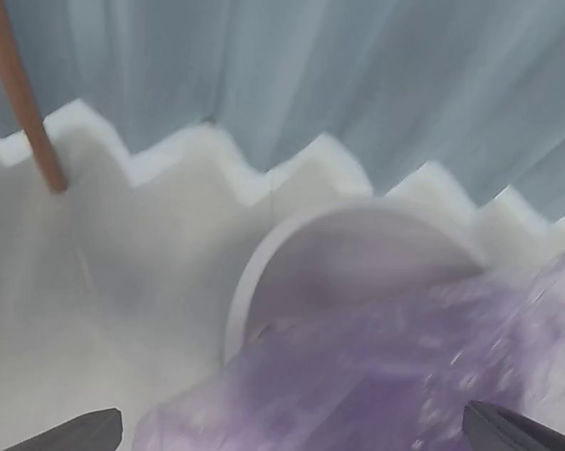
In the depth comparison of the point at x=45, y=186 and the point at x=283, y=1, the closer one is the point at x=283, y=1.
The distance from the camera to the point at x=449, y=437 is 0.21 m.
From where the picture was taken, the point at x=214, y=289 is about 0.46 m away.
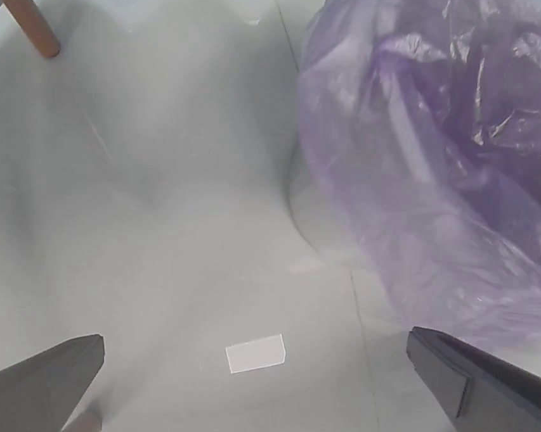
In the depth comparison of the point at x=364, y=431 and the point at x=32, y=346, the closer one is the point at x=32, y=346.
The distance from the camera to the point at x=35, y=119 is 0.31 m.
From where the picture was taken, the point at x=259, y=159 is about 0.36 m away.
